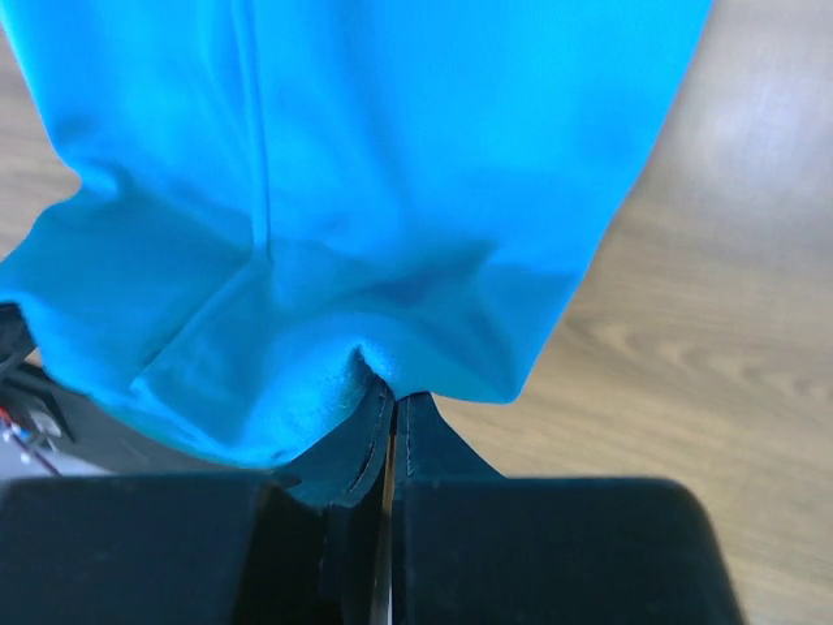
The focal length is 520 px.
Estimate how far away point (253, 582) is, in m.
0.032
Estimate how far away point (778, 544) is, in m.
0.227
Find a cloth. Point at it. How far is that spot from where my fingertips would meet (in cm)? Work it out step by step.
Where the fingertips would meet: pixel (401, 383), depth ~ 14.9 cm
Cloth: pixel (333, 195), depth ~ 17.4 cm
Forward = object depth - fingertip depth = 17.4 - 14.9 = 2.5 cm
Right of the fingertips ~ -2.4 cm
Down from the fingertips ~ -6.0 cm
Distance = sqrt(forward**2 + right**2 + down**2) = sqrt(2.5**2 + (-2.4)**2 + (-6.0)**2) = 6.9 cm
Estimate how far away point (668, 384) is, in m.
0.187
